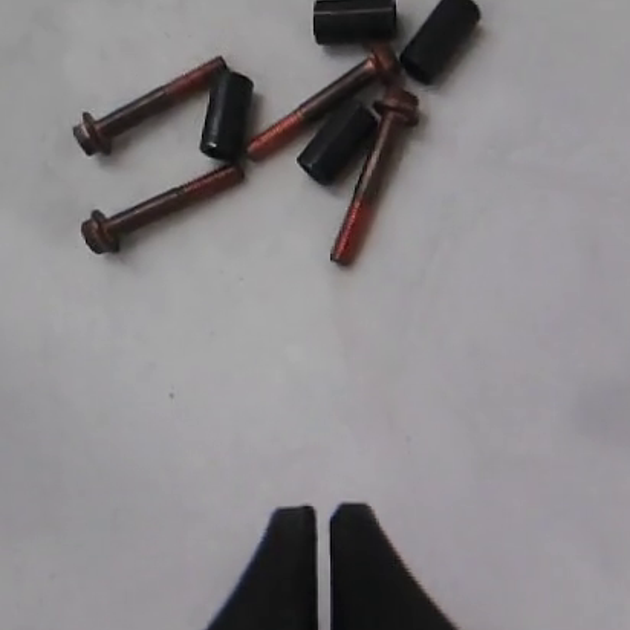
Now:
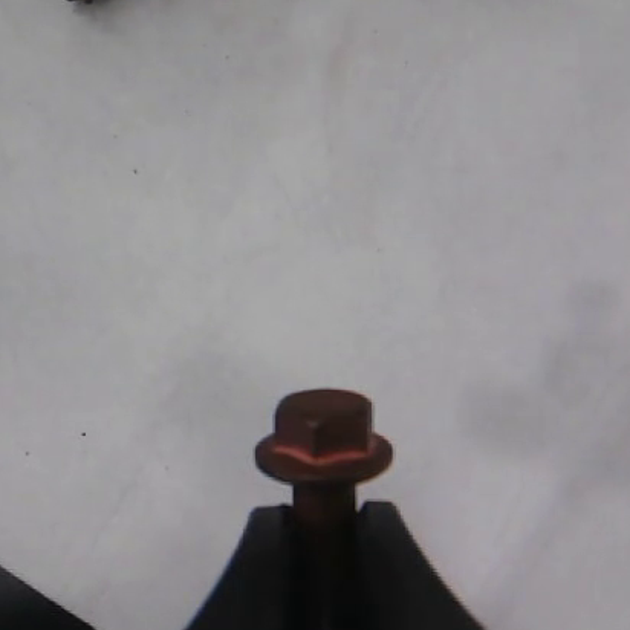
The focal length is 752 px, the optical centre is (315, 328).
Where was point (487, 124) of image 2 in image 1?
[489, 274]
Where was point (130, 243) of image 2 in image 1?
[164, 439]
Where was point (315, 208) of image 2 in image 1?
[333, 380]
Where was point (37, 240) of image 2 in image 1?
[80, 448]
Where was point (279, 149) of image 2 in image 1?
[290, 328]
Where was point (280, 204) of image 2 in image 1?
[299, 381]
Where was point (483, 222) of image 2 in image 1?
[502, 371]
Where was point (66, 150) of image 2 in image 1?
[98, 359]
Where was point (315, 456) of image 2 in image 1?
moved
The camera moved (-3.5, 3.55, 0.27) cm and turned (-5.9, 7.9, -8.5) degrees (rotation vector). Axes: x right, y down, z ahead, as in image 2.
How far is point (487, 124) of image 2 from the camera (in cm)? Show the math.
In image 1: (489, 274)
Lens distortion: small
Without the rotation = (489, 274) rotated by (5.9, -7.9, 8.5) degrees = (396, 216)
Parallax in y = 216 - 124 = 92 px
Pixels from centre = 216 - 328 = -112 px
Depth = (focal length * move down - pixels from centre * move ahead) / parallax = (752 * 3.55 - (-112) * 0.27) / 92 = (2669.6 - (-30.24)) / 92 = 2699.84 / 92 = 29.3 cm
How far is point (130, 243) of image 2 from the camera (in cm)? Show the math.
In image 1: (164, 439)
Lens distortion: small
Without the rotation = (164, 439) rotated by (5.9, -7.9, 8.5) degrees = (45, 332)
Parallax in y = 332 - 243 = 89 px
Pixels from centre = 332 - 328 = 4 px
Depth = (focal length * move down - pixels from centre * move ahead) / parallax = (752 * 3.55 - 4 * 0.27) / 89 = (2669.6 - 1.08) / 89 = 2668.52 / 89 = 30.0 cm
